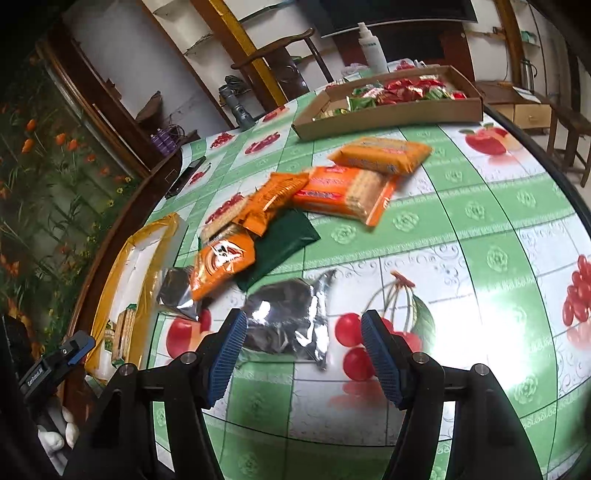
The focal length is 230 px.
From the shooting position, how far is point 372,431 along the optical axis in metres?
0.106

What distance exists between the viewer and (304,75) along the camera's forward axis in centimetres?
123.6

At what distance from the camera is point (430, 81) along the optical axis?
0.278m

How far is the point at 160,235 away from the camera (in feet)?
1.273

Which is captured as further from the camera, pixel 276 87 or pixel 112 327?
pixel 276 87

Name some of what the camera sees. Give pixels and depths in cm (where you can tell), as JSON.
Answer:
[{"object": "dark green packet", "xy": [280, 247], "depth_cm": 22.2}, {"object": "silver packet", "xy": [291, 319], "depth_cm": 15.7}, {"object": "tray", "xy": [118, 273], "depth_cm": 35.9}, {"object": "spray bottle", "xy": [371, 46]}]

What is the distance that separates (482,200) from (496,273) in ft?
0.251

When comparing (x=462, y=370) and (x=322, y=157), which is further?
(x=322, y=157)

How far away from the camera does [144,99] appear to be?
1245 mm

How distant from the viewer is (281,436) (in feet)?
0.409

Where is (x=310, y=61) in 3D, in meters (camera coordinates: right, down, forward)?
(0.060, -1.344, 1.156)

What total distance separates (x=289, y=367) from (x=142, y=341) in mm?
207

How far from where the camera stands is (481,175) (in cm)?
17.0

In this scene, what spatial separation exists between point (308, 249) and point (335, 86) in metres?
0.429

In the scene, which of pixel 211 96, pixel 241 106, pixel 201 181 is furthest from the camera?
pixel 211 96

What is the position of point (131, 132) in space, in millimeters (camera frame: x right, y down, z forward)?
(-1251, -898, 1145)

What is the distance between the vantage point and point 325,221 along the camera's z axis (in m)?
0.228

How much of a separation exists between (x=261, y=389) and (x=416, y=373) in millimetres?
131
